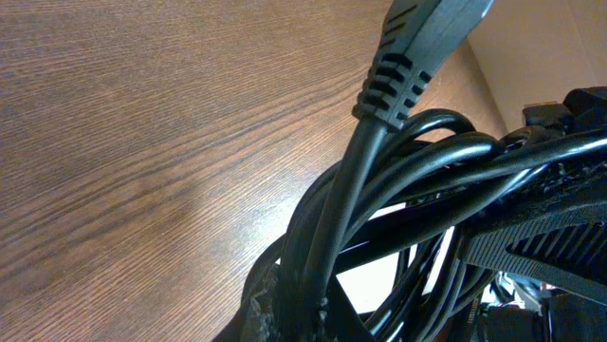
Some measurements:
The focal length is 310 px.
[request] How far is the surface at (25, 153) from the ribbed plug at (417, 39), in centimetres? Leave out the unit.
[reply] 20.7
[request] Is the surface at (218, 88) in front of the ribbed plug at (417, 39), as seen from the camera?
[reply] No.
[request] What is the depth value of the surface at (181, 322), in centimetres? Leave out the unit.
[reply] 19.7
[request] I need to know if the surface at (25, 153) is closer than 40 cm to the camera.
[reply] Yes.
